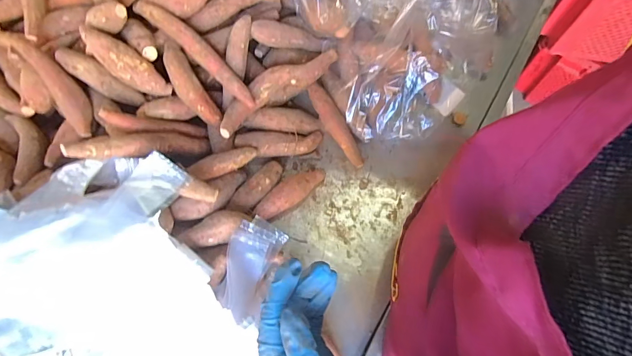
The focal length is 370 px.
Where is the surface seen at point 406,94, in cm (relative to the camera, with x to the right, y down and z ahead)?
(12.5, -11.5, 51.2)

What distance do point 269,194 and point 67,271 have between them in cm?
24.0

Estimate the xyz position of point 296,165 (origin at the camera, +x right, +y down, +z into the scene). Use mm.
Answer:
(-29, -18, 542)

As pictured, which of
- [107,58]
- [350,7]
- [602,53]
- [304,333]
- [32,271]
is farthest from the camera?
[602,53]

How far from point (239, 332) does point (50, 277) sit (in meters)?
0.21

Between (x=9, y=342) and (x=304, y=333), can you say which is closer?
(x=304, y=333)

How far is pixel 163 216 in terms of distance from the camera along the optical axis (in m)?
0.41

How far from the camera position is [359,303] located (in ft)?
1.56

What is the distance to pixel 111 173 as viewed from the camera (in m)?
0.45

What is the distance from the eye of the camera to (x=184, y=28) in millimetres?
482

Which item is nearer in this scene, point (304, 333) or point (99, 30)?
point (304, 333)

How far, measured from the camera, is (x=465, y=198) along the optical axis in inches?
8.26

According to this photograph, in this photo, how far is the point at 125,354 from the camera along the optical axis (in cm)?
41.9

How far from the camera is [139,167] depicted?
416 mm

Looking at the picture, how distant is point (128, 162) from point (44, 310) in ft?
0.59

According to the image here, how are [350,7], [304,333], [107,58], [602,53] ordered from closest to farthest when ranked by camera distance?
[304,333] < [107,58] < [350,7] < [602,53]

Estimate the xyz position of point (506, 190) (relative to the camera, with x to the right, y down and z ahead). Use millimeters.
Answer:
(105, 7, 205)

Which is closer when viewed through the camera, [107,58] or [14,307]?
[14,307]

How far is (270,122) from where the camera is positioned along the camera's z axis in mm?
524

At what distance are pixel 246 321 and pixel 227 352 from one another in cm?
6.7

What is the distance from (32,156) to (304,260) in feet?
1.24

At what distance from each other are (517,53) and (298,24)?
353 mm

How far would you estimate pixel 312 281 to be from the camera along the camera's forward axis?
285 mm
